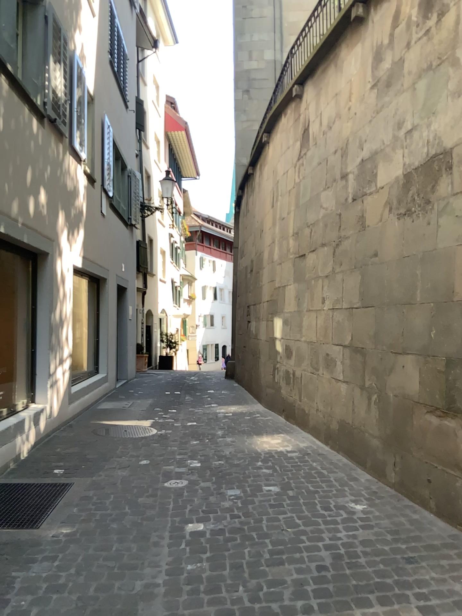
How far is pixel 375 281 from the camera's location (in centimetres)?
422

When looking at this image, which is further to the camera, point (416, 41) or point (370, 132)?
point (370, 132)

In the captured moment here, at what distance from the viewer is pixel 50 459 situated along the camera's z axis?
4699 millimetres

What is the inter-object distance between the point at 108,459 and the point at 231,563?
90.3 inches

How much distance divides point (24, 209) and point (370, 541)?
160 inches

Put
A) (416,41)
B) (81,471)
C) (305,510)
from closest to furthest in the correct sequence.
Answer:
(305,510) < (416,41) < (81,471)

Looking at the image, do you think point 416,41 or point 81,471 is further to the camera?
point 81,471

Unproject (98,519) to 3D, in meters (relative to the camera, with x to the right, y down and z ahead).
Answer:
(-0.87, 1.39, 3.34)

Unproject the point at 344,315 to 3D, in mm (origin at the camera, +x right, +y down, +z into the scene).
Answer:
(1062, 85, 4855)

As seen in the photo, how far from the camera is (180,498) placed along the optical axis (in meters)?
3.69

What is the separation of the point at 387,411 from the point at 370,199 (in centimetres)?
177

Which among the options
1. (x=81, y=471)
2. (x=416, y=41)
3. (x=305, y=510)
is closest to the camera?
(x=305, y=510)

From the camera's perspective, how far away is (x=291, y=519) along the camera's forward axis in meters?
3.24

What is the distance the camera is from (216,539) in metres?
3.01

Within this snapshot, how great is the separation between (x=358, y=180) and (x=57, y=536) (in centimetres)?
370

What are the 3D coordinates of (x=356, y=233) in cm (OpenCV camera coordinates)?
(113, -66, 467)

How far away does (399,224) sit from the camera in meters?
3.87

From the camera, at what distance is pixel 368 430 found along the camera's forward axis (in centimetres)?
425

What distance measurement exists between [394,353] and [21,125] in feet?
12.9

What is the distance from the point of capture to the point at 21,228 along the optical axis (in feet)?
15.6

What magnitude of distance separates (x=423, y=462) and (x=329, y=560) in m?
1.08

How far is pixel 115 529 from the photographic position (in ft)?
10.5
